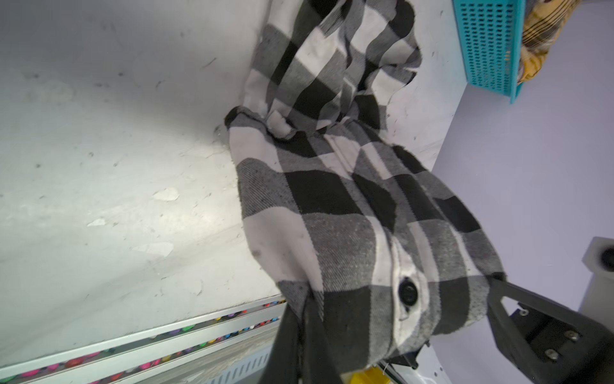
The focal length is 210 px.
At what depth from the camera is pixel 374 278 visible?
115 millimetres

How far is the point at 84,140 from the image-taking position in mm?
135

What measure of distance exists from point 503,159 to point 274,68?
0.658 meters

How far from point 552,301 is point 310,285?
239 mm

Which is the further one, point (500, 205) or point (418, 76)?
point (500, 205)

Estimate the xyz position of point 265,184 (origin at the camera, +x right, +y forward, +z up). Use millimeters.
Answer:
(-22, 128, 3)

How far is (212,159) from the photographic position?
19.0cm

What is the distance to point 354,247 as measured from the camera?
0.375 ft

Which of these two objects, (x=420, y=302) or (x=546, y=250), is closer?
(x=420, y=302)

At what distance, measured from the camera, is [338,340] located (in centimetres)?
9.8

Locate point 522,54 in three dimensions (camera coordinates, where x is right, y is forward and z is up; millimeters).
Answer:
(471, 461, 270)

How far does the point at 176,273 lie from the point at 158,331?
0.059m

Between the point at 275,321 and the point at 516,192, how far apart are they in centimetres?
63.9

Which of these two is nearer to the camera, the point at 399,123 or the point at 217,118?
the point at 217,118

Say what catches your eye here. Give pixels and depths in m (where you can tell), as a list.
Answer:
- black button (408,292): 0.126 m
- checked cloth (332,199)

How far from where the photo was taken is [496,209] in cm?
55.9

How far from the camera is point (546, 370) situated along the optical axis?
175 millimetres

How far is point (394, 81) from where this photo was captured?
0.919 ft
